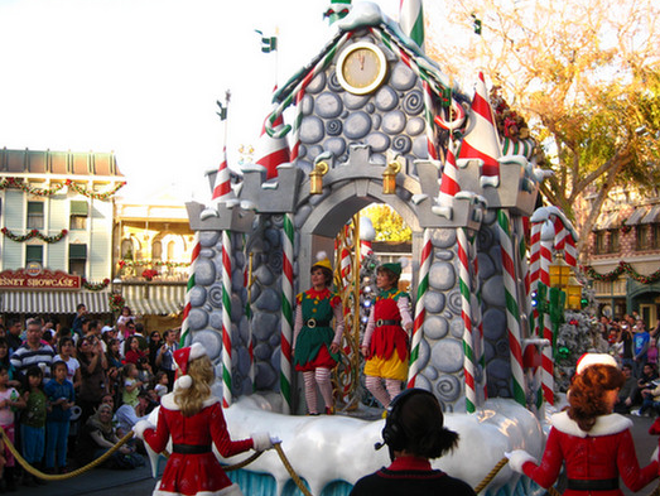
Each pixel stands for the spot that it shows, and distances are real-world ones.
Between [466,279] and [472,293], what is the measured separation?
0.16m

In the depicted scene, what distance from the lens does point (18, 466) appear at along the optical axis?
9.34m

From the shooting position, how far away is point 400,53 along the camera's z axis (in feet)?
27.6

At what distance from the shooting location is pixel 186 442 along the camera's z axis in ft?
17.8

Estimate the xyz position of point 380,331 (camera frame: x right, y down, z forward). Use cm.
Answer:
(49, 80, 810)

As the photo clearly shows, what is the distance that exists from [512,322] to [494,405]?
81cm

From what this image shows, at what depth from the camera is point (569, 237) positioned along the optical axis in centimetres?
1037

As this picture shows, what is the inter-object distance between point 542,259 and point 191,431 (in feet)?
18.2

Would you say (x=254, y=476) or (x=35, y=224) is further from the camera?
(x=35, y=224)

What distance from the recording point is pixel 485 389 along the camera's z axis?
7712 millimetres

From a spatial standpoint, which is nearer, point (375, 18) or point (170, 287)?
point (375, 18)

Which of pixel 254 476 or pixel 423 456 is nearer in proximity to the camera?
pixel 423 456

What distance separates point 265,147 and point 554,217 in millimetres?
3766

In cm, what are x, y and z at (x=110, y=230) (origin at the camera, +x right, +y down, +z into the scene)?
(-999, -81, 3849)

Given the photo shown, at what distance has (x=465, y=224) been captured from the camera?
728 cm

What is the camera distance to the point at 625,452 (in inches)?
167

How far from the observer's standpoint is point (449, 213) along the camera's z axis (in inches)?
288

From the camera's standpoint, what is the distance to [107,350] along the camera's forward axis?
548 inches

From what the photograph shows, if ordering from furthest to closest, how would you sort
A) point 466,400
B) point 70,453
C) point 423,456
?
point 70,453
point 466,400
point 423,456

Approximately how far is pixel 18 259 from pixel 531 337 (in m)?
33.1

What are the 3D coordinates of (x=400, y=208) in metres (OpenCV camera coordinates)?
(0.70, -0.39, 8.23)

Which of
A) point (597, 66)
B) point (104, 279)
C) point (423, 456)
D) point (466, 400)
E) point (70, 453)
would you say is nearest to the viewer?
point (423, 456)

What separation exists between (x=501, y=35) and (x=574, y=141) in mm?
3442
